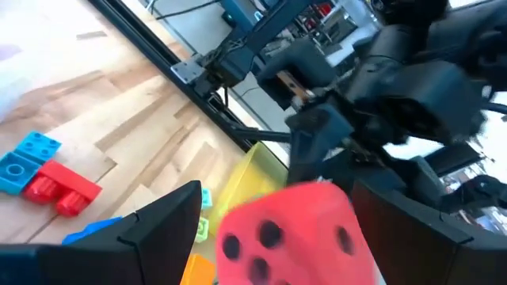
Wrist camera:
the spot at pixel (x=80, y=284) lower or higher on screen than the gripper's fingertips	Lower.
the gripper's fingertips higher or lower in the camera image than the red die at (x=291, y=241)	Higher.
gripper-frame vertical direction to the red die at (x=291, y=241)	Down.
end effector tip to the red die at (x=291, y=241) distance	3.7 cm.
